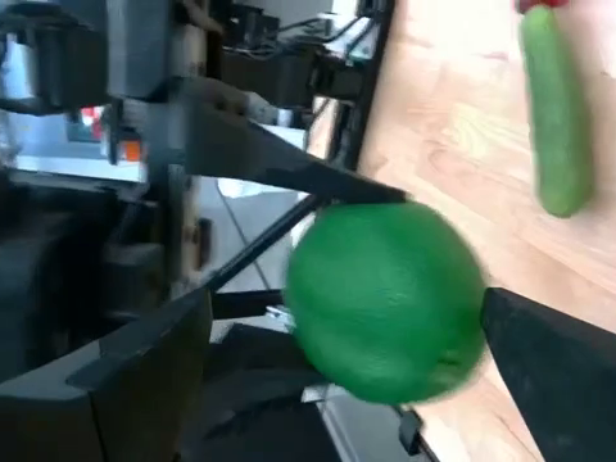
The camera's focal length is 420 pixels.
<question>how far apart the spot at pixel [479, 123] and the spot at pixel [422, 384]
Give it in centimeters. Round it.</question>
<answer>35 cm</answer>
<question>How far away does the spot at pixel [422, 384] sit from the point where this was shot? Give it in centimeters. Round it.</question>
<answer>The depth is 12 cm.</answer>
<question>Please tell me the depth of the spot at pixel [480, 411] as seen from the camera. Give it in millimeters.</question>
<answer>Maybe 413 mm.</answer>
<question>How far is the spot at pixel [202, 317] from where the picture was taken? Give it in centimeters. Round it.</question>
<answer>The spot at pixel [202, 317] sits about 10 cm away.</answer>
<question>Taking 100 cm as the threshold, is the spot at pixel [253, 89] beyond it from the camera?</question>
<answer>No.</answer>
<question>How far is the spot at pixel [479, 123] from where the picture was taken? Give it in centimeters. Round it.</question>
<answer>It's about 41 cm away.</answer>
